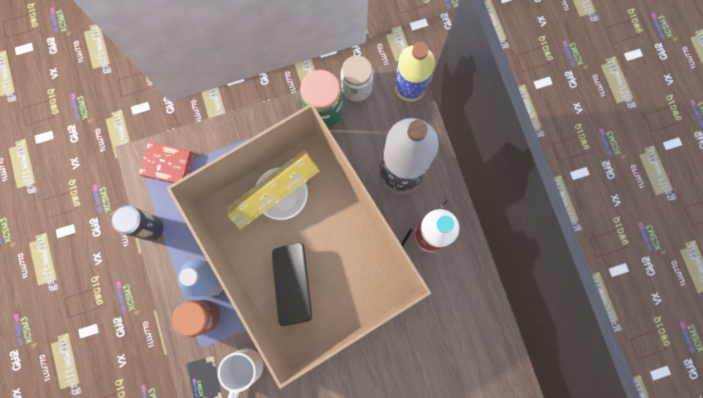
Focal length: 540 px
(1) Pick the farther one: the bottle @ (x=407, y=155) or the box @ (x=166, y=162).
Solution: The box.
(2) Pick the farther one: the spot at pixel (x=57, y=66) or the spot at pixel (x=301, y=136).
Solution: The spot at pixel (x=57, y=66).
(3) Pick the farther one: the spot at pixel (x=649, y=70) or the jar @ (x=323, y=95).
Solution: The spot at pixel (x=649, y=70).
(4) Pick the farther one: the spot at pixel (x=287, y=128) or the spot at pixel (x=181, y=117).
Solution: The spot at pixel (x=181, y=117).
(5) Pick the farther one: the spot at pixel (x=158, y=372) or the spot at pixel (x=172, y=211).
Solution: The spot at pixel (x=158, y=372).
